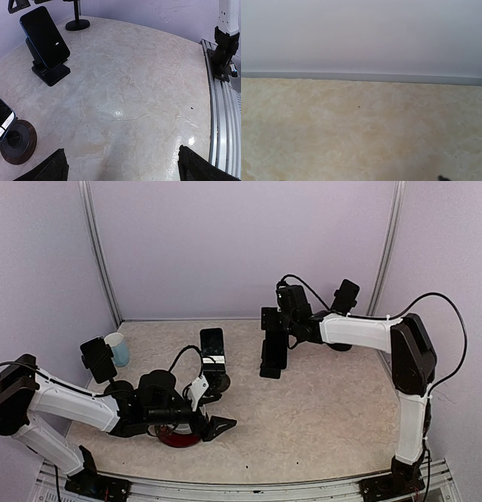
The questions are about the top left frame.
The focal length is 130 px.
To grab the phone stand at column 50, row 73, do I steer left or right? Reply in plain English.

From what I can see, left.

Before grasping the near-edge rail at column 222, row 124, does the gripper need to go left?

No

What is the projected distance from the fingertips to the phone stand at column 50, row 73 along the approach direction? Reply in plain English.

It's 23.4 centimeters.

